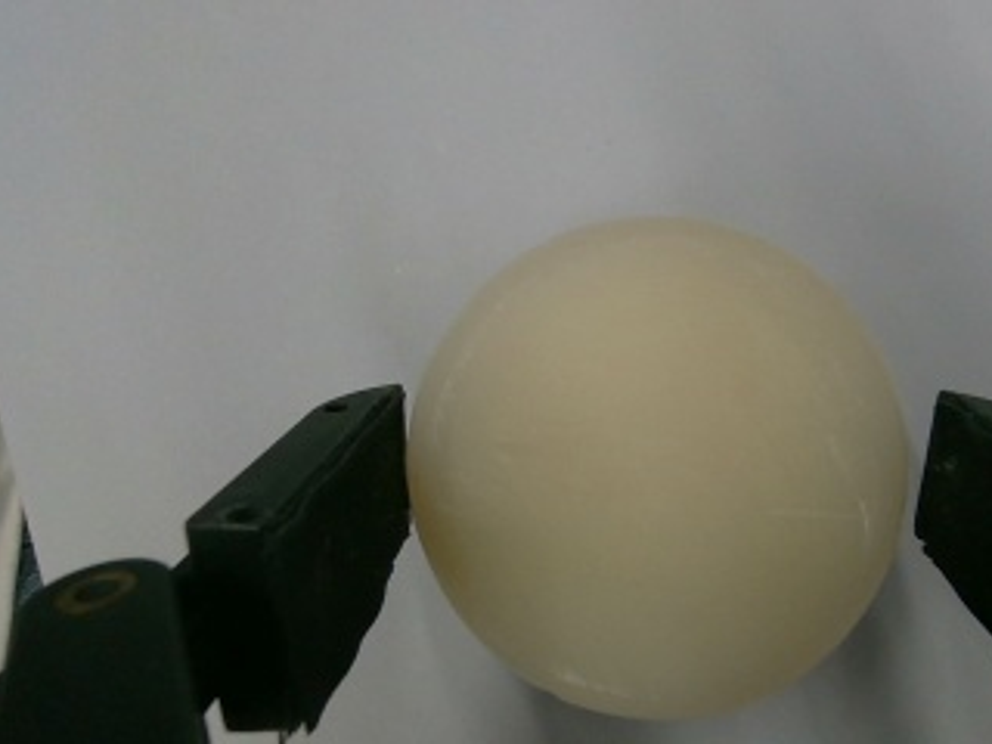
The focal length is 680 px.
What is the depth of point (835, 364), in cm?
8.7
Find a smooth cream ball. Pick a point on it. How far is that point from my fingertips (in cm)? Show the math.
Where the fingertips would meet: pixel (650, 410), depth ≈ 11.2 cm
Smooth cream ball: pixel (658, 457), depth ≈ 8.5 cm
Forward = object depth - fingertip depth = 8.5 - 11.2 = -2.7 cm
Right of the fingertips ≈ -0.1 cm
Down from the fingertips ≈ 0.4 cm
Straight-line distance = √(forward² + right² + down²) = √((-2.7)² + (-0.1)² + 0.4²) = 2.7 cm
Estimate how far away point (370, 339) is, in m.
0.124
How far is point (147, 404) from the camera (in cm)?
12.4
